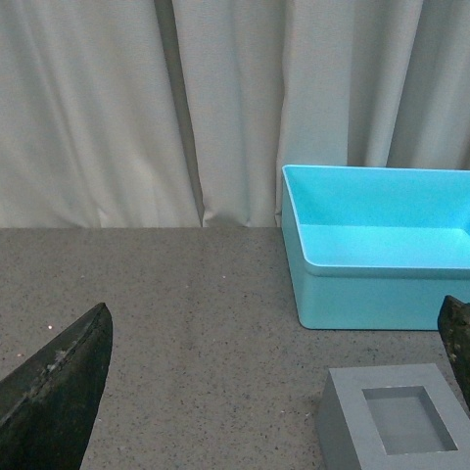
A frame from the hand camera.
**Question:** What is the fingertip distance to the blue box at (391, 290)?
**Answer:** Distance is 33.8 cm.

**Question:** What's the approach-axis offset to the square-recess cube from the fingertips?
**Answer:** About 10.0 cm.

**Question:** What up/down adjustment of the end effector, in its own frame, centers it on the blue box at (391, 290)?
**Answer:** Move the gripper 17.8 cm down.

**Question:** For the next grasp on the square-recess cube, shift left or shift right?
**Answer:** Easy: right.

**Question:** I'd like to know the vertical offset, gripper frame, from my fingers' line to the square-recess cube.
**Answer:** The square-recess cube is 19.5 cm down.

